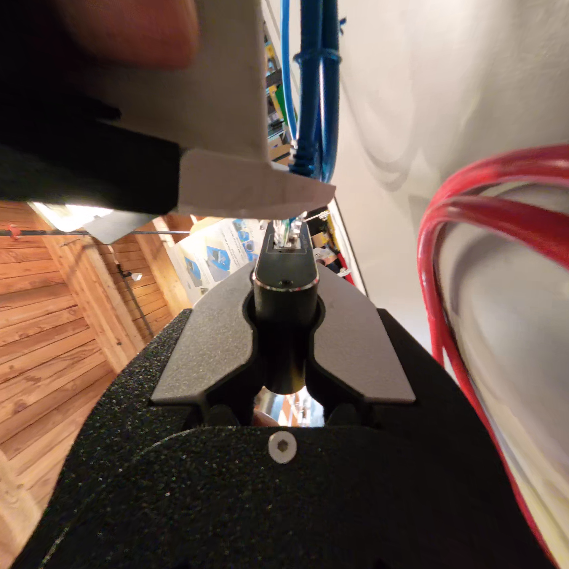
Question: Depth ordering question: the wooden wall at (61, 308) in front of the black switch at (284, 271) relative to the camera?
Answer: No.

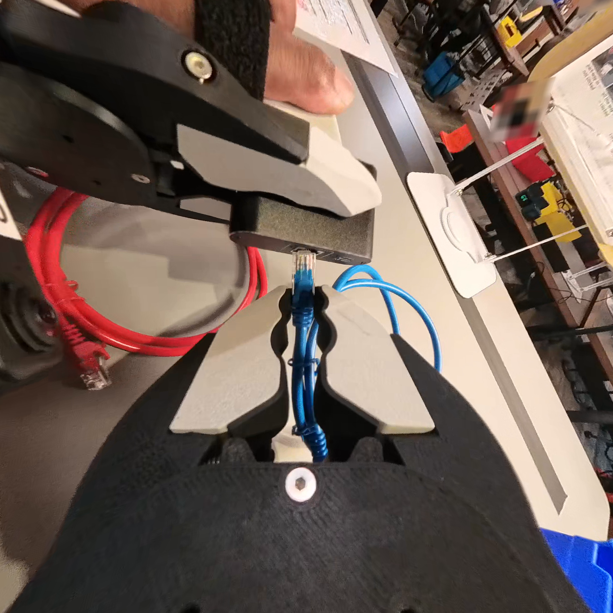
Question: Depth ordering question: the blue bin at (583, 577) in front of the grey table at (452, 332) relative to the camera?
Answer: Yes.

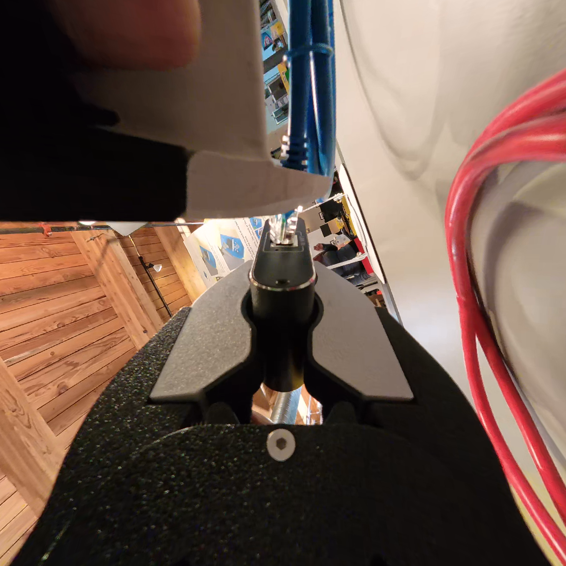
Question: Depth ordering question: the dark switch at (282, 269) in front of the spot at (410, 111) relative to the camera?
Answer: Yes.

